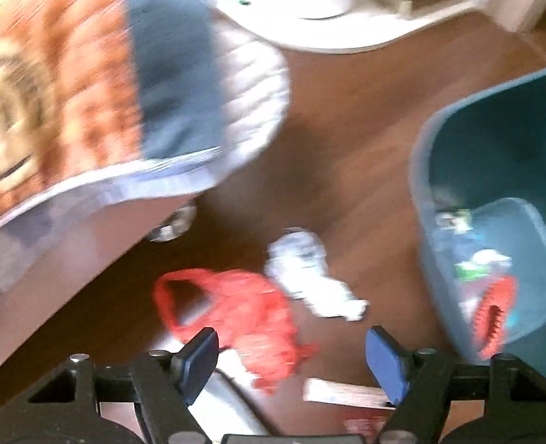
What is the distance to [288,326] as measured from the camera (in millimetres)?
403

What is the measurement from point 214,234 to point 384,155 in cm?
26.0

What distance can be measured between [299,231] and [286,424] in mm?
236

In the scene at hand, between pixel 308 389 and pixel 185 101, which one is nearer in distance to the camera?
pixel 185 101

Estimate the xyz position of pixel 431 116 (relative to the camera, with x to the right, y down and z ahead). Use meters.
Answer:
(0.251, -0.173, 0.514)

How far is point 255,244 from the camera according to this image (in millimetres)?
443

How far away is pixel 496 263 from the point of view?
328 millimetres

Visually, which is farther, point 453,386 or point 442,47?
point 442,47

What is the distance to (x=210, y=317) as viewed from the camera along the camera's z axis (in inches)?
15.89

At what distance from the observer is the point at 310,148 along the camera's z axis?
0.488 m

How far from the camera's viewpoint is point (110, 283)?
1.384 ft

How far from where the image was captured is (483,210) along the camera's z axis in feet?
1.257

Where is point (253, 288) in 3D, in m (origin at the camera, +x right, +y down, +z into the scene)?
(-0.023, 0.077, 0.415)

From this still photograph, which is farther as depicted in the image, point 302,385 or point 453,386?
point 302,385

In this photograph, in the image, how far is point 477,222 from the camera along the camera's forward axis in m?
0.380

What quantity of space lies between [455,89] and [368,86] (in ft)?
0.543

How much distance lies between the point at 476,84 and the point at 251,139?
1.815ft

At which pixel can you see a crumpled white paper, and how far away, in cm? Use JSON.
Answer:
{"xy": [311, 275], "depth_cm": 42.1}

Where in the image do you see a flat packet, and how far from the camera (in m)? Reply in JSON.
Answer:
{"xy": [345, 392], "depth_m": 0.380}

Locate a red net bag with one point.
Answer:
[249,313]
